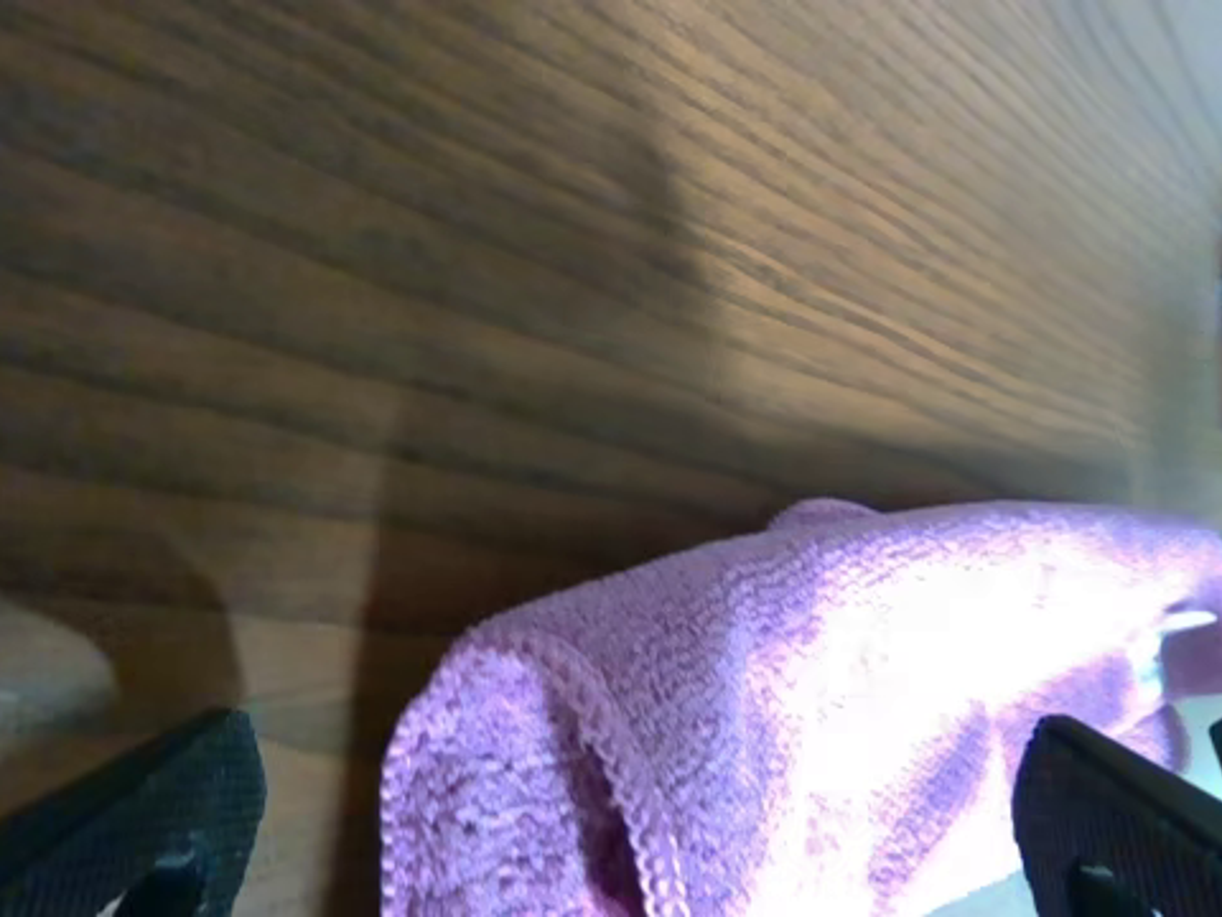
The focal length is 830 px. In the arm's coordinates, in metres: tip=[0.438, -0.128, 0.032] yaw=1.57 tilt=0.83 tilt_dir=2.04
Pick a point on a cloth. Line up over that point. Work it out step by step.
Cloth: at (716, 737)
Going straight down, the gripper lands at: (622, 752)
Gap right in the image ≈ 0.015 m
Gap up in the image ≈ -0.003 m
Image right, in the arm's axes = (cos(yaw), sin(yaw)) = (cos(1.57), sin(1.57)) = (0.001, 1.000)
Image up, in the arm's axes = (-sin(yaw), cos(yaw)) = (-1.000, 0.001)
Move = gap right × image right + gap up × image up = 0.015 × (0.001, 1.000) + (-0.003) × (-1.000, 0.001) = (0.003, 0.015) m
Goal = tip + move = (0.438, -0.128) + (0.003, 0.015) = (0.441, -0.113) m
Length of the move = √(0.003² + 0.015²) = 0.015 m
Already lined up (within 0.02 m)? 0.015 < 0.02, so yes
